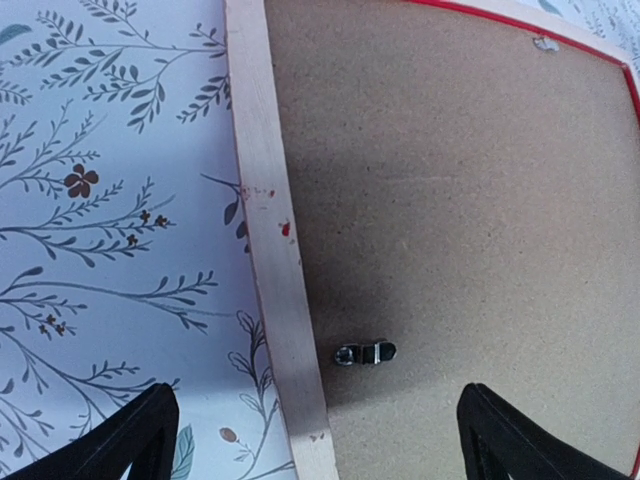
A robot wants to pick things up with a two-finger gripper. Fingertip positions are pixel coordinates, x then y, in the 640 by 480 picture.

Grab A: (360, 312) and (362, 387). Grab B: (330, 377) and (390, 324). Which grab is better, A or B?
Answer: A

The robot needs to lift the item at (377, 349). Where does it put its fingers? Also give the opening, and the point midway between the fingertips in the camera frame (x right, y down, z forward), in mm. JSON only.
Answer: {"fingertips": [[363, 322], [365, 377]], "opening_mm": 23, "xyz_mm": [18, 45, 126]}

